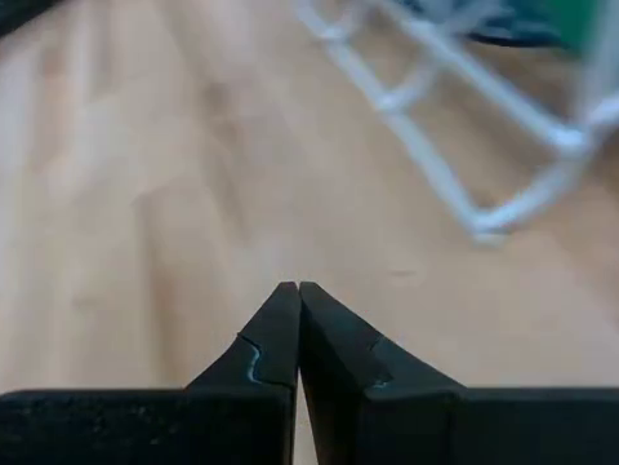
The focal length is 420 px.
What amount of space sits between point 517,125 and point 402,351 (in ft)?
0.40

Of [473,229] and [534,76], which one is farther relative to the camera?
[534,76]

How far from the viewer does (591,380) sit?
10.9 cm

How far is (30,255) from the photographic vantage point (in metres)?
0.21

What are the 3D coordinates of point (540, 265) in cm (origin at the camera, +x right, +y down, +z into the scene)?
(6.7, 1.0, 12.9)

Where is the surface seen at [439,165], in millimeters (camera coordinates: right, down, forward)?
(48, -25, 162)

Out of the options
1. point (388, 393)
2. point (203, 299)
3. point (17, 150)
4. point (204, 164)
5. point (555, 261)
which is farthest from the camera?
point (17, 150)

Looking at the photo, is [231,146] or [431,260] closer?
[431,260]

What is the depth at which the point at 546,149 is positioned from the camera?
15.2 cm

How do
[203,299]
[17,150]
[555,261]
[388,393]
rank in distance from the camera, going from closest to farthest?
[388,393]
[555,261]
[203,299]
[17,150]

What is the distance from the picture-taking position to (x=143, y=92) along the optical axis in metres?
0.28

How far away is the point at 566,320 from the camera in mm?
118

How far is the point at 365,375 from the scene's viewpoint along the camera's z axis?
6.4 cm

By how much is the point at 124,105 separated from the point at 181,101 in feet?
0.17

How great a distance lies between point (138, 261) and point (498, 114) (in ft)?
0.53

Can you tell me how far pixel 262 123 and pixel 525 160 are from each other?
0.12m

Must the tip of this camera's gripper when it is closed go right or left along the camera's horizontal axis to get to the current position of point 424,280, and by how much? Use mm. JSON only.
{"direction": "right", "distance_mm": 35}

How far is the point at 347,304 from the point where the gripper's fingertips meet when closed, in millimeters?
33

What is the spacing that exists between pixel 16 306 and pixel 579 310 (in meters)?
0.23

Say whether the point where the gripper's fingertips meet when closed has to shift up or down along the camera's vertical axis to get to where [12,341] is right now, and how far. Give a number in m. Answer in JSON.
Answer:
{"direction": "down", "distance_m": 0.031}

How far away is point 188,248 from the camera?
0.18 meters

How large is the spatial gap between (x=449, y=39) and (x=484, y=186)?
91mm

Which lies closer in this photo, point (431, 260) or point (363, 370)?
point (363, 370)

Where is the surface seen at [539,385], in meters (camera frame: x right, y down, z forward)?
(0.058, 0.039, 0.111)

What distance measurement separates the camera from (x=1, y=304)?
197mm

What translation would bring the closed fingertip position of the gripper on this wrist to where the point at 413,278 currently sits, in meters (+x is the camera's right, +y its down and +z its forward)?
(0.032, -0.004, 0.029)

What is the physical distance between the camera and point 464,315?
0.13m
